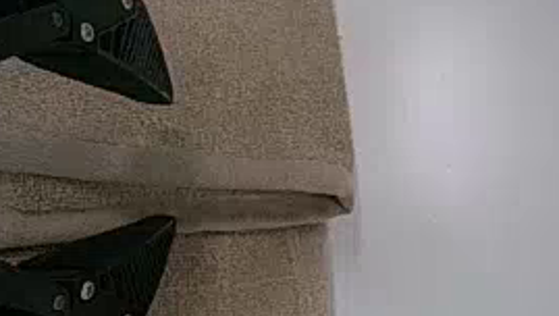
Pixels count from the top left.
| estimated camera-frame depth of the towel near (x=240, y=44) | 24.3cm |
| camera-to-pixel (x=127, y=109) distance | 21.9cm |
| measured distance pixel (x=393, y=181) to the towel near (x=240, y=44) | 11.3cm |
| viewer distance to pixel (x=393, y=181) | 25.2cm |
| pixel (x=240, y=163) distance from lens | 21.1cm |
